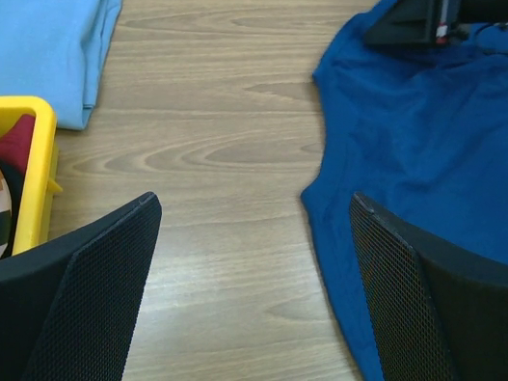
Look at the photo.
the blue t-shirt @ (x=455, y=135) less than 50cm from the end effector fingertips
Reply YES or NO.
YES
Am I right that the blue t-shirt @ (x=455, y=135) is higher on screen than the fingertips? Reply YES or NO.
YES
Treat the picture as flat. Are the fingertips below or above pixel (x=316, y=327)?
above
